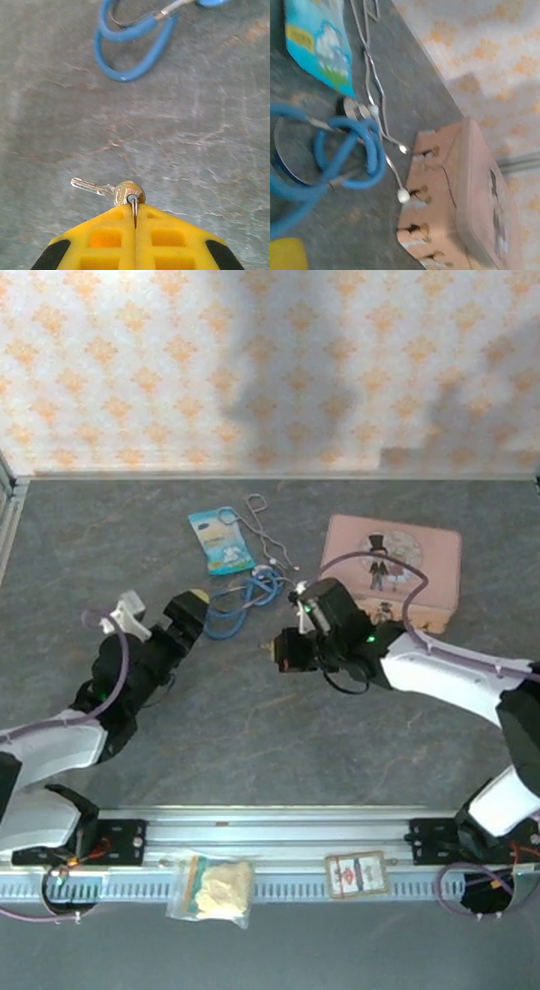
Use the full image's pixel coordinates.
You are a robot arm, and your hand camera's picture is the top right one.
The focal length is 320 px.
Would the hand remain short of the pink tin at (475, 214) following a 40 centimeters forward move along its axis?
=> No
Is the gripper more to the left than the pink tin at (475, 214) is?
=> Yes
